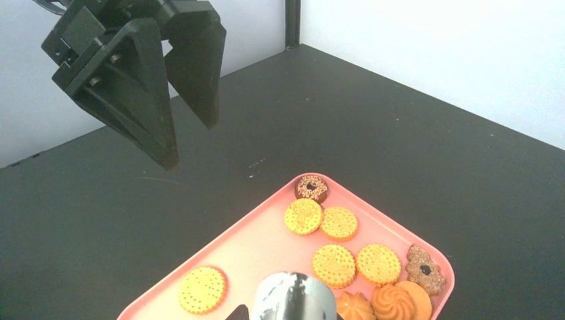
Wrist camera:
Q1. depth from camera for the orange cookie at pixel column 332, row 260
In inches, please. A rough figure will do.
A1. 12

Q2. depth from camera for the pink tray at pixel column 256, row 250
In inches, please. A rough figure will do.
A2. 13

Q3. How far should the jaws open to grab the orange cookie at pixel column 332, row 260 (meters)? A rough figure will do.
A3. 0.05

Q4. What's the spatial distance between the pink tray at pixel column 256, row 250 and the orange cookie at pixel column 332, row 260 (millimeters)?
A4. 88

